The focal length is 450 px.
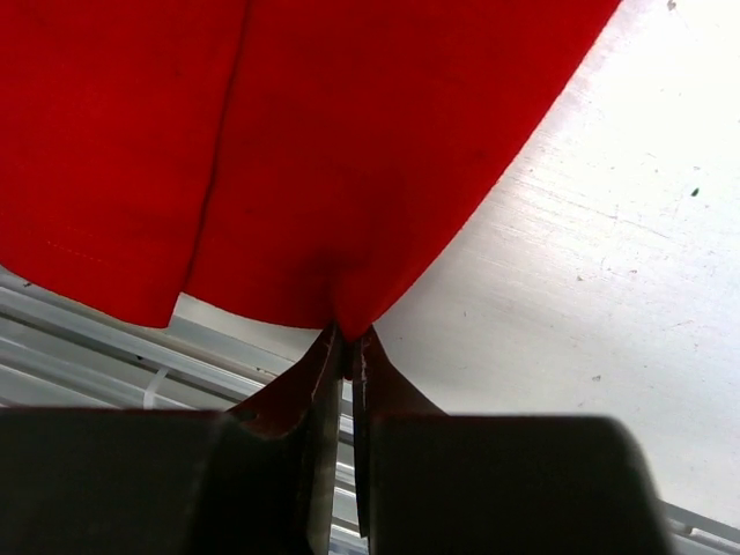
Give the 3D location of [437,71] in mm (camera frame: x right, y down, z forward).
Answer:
(15, -47, 99)

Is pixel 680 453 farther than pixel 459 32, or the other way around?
pixel 680 453

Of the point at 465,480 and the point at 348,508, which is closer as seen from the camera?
the point at 465,480

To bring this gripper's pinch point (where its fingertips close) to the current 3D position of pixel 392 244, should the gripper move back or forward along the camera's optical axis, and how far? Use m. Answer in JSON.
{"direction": "back", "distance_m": 0.029}

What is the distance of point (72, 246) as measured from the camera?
0.437 feet

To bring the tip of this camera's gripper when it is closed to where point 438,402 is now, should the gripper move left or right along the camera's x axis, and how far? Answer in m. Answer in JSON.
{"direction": "right", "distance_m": 0.030}

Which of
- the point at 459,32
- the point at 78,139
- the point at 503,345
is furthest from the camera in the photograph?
the point at 503,345

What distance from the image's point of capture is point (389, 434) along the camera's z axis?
0.03 meters

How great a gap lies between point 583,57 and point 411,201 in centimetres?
4.8

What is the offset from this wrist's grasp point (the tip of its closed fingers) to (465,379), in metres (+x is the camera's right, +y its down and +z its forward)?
(0.038, 0.015, 0.002)

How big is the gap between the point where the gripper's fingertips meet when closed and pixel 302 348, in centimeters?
1.9

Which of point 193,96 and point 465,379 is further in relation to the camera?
point 465,379

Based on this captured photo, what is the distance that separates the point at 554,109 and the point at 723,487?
0.488 ft

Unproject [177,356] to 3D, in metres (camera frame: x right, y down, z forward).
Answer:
(-0.073, 0.027, 0.172)

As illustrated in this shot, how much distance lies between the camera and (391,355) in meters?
0.15

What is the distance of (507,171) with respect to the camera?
114 millimetres

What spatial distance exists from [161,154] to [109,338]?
0.303 ft

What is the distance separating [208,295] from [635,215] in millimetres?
122

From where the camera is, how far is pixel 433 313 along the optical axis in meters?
0.14

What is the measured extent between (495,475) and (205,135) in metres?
0.11

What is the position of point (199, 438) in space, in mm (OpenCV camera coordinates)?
(-12, 11, 33)

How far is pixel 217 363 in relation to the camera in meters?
0.17

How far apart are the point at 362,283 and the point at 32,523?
101 millimetres

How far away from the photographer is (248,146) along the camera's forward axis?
0.11 meters

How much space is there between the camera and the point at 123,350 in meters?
0.18

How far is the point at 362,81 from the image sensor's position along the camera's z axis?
4.04 inches

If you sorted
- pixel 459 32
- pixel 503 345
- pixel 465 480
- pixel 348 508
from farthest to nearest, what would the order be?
pixel 503 345
pixel 459 32
pixel 348 508
pixel 465 480
